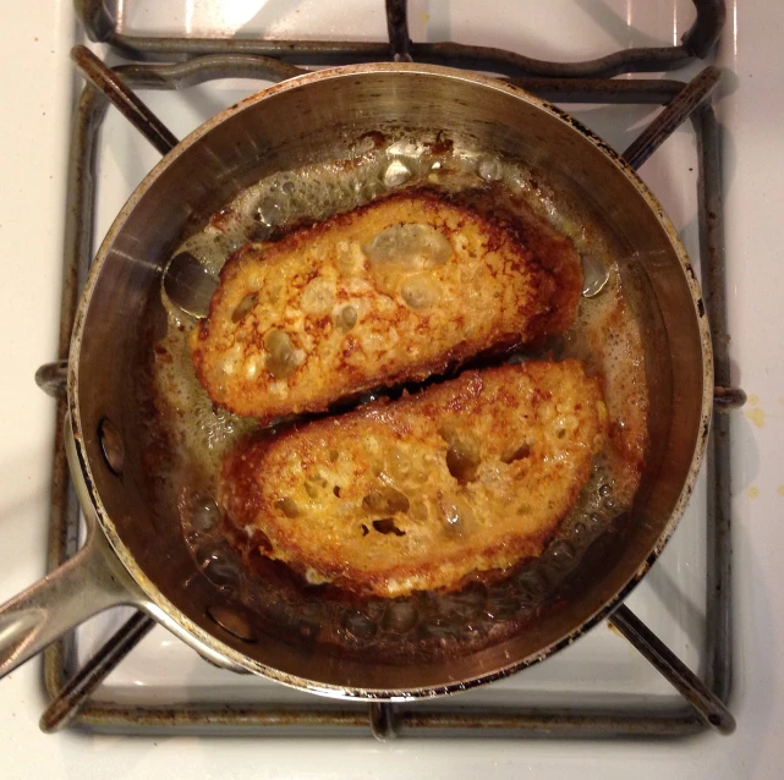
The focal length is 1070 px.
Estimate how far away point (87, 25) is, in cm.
36.9
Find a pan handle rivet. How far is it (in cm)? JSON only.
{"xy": [111, 445], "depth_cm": 36.7}
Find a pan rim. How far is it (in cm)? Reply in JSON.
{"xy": [307, 684], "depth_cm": 32.8}
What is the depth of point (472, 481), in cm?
36.1
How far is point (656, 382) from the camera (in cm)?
37.9
